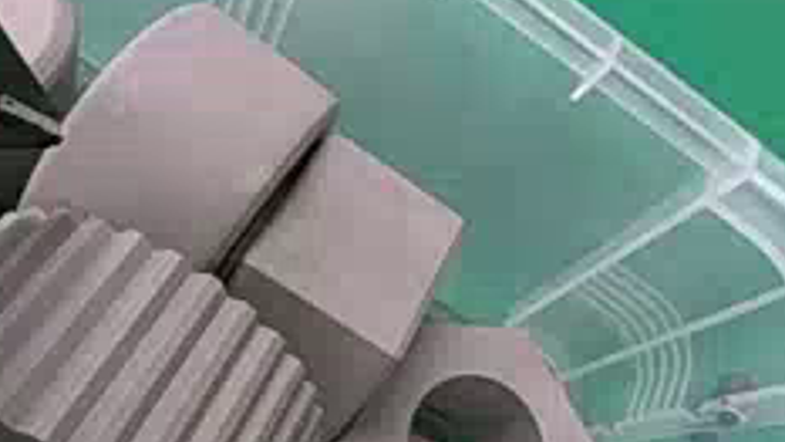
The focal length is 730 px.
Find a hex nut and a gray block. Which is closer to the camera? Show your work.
Hex nut: at (473, 376), depth ≈ 24.4 cm
Gray block: at (197, 123), depth ≈ 17.8 cm
Comparison: 17.8 < 24.4
Answer: gray block
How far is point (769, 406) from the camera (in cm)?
19.8
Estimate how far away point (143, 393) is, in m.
0.15
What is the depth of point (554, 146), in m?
0.22
